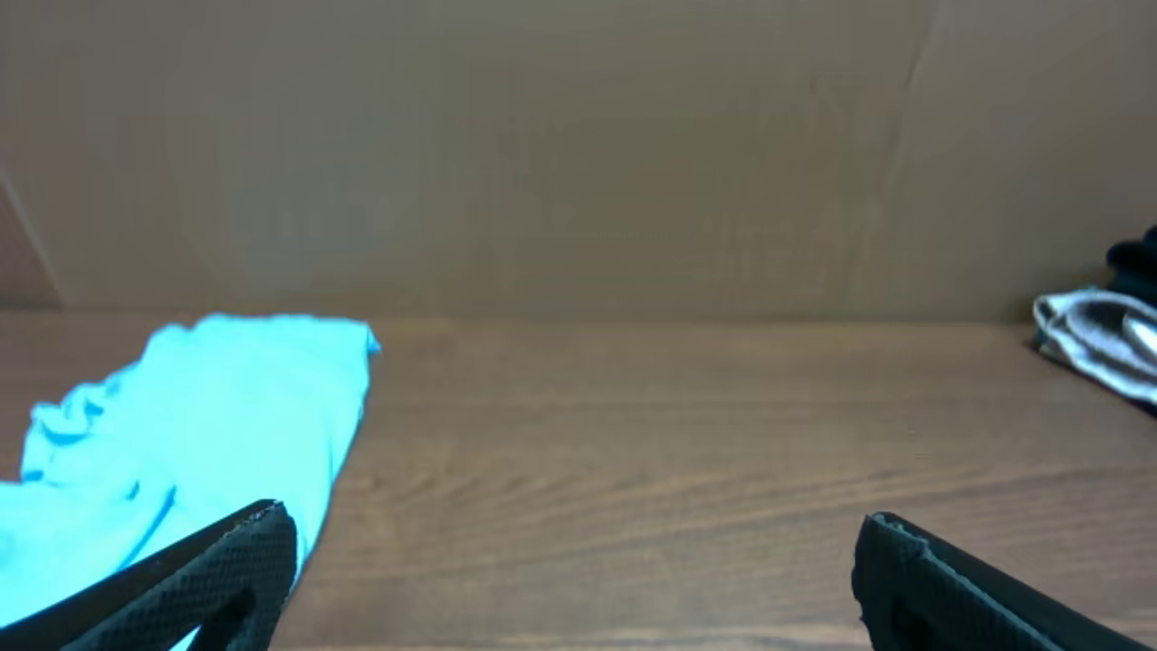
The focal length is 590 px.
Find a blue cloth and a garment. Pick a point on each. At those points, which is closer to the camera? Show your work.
Blue cloth: pixel (214, 427), depth ≈ 40.2 cm
Garment: pixel (1098, 324), depth ≈ 56.7 cm
Depths: 40.2 < 56.7
Closer to the camera: blue cloth
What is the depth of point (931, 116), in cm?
56.2
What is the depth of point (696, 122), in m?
0.535
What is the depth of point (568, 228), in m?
0.575
